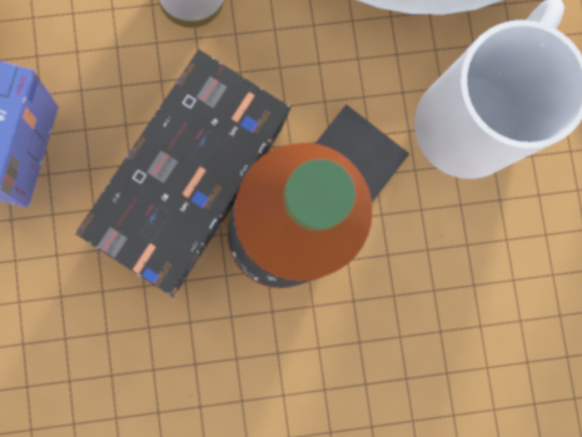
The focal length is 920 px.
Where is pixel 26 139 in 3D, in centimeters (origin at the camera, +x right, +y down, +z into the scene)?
(-15.6, -4.7, 53.6)

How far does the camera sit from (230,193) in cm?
53.3

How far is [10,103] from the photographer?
504 mm

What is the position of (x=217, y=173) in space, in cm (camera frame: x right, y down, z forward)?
(-4.3, -2.6, 53.4)

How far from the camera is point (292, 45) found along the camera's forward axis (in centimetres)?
62.0

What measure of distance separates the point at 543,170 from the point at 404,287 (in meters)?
0.12

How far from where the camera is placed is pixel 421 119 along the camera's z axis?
0.60 metres

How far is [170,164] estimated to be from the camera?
53.2 cm

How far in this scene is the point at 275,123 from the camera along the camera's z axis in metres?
0.54

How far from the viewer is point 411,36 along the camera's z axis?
2.062 feet

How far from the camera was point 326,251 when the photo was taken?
1.433 ft

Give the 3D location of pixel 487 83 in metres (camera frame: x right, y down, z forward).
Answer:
(0.133, -0.091, 0.626)

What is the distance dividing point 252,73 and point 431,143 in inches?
5.03

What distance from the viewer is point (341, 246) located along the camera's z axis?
1.445 ft
